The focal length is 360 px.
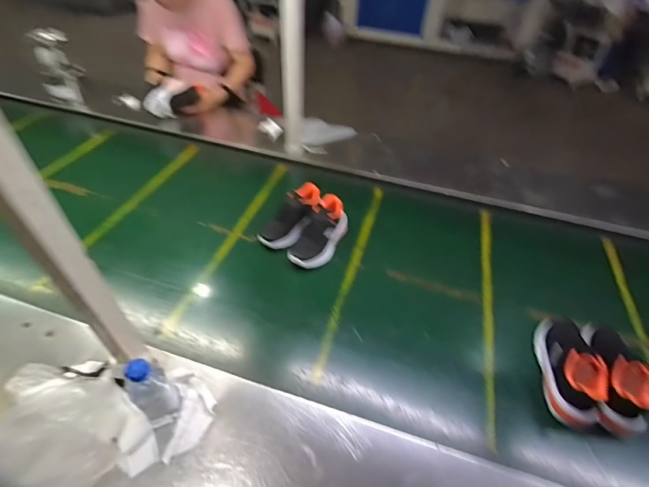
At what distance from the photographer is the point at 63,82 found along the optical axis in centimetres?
133.8

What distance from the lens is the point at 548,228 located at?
112.5 centimetres

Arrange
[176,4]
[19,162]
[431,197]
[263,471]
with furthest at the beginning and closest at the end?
[176,4]
[431,197]
[263,471]
[19,162]

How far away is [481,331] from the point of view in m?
0.830

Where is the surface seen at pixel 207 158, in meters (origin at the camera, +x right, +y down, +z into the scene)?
(-0.426, -0.308, 1.293)

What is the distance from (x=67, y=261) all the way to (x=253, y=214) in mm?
604

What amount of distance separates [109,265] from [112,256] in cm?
3.4

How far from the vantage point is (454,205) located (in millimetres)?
1122

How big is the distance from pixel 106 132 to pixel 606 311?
1734 millimetres

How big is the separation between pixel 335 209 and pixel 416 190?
1.065 ft

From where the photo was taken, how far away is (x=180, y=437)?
61.2cm

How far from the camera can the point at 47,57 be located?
52.72 inches

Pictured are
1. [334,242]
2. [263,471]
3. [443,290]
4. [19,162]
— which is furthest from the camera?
[334,242]

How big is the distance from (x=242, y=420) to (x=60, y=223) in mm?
433

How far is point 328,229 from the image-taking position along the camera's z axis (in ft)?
3.100

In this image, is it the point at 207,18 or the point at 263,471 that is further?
the point at 207,18

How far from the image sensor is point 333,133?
131.8 centimetres

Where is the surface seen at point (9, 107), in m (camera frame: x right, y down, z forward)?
(-1.164, -0.502, 1.314)

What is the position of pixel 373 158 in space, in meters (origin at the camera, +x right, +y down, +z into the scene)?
(0.178, -0.306, 1.284)

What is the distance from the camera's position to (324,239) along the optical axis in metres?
0.936

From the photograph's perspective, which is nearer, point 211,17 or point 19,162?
point 19,162

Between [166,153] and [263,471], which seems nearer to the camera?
[263,471]

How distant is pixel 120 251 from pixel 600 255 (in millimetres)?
1325
